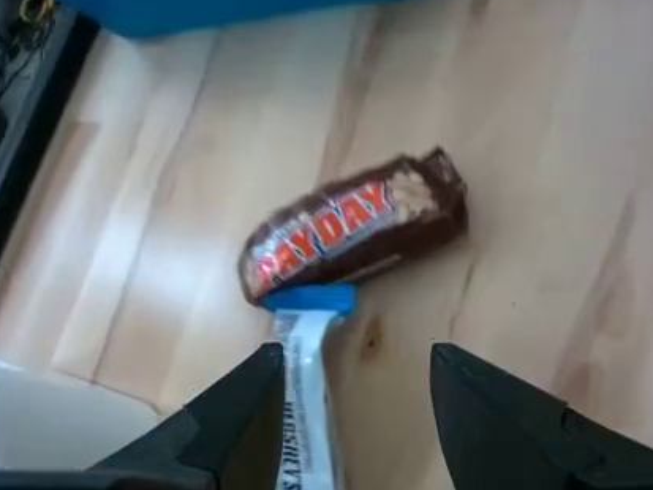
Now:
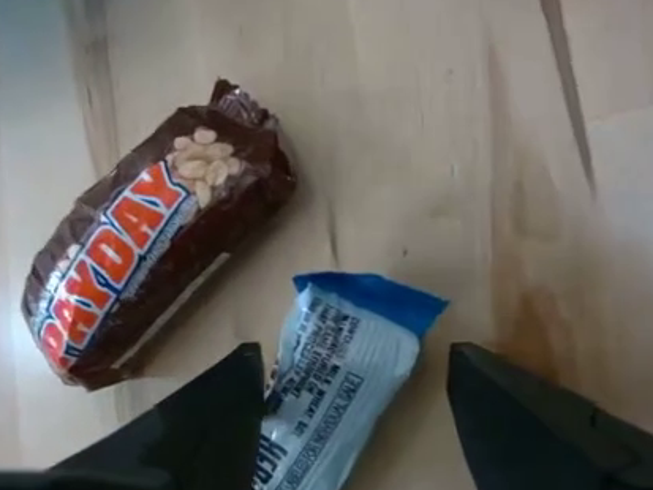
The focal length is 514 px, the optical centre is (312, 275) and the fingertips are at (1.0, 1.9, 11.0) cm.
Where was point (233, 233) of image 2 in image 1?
[410, 245]
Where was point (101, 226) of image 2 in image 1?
[329, 209]
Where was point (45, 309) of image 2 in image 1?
[269, 245]
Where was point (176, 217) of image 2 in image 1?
[380, 221]
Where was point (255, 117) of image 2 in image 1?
[451, 179]
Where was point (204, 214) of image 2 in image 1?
[399, 226]
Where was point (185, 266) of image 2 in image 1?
[372, 253]
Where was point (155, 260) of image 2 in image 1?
[356, 242]
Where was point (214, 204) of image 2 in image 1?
[407, 222]
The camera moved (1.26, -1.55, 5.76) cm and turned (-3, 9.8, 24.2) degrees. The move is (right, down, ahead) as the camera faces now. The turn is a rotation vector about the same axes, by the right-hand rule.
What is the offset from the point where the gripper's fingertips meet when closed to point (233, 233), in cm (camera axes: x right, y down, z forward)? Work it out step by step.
Same point in image 1: (410, 245)
Lens distortion: small
Without the rotation = (410, 245) rotated by (3, -9.8, -24.2) degrees = (298, 200)
Disparity in x = 298 − 233 = 65 px
Pixels from centre = 298 − 312 = -14 px
Depth = (focal length × move right − pixels from centre × move ahead) / disparity = (514 × 1.26 − (-14) × 5.76) / 65 = (647.64 − (-80.64)) / 65 = 728.28 / 65 = 11.2 cm
Right of the camera = (x − centre x) × depth / focal length = (233 − 312) × 11.2 / 514 = -1.7 cm
Down from the camera = (y − centre y) × depth / focal length = (233 − 275) × 11.2 / 514 = -0.9 cm
From the fingertips = (right, down, depth) − fingertips = (-1.7, -0.9, 11.2) − (1.0, 1.9, 11.0) = (-2.7, -2.8, 0.2) cm
Would the fingertips close on that exact spot? no
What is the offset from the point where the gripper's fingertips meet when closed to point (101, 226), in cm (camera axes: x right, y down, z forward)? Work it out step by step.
Same point in image 1: (329, 209)
Lens distortion: small
Without the rotation = (329, 209) rotated by (3, -9.8, -24.2) degrees = (208, 198)
Disparity in x = 208 − 101 = 107 px
Pixels from centre = 208 − 312 = -104 px
Depth = (focal length × move right − pixels from centre × move ahead) / disparity = (514 × 1.26 − (-104) × 5.76) / 107 = (647.64 − (-599.04)) / 107 = 1246.68 / 107 = 11.7 cm
Right of the camera = (x − centre x) × depth / focal length = (101 − 312) × 11.7 / 514 = -4.8 cm
Down from the camera = (y − centre y) × depth / focal length = (226 − 275) × 11.7 / 514 = -1.1 cm
From the fingertips = (right, down, depth) − fingertips = (-4.8, -1.1, 11.7) − (1.0, 1.9, 11.0) = (-5.8, -3.0, 0.7) cm
Would the fingertips close on that exact spot? no
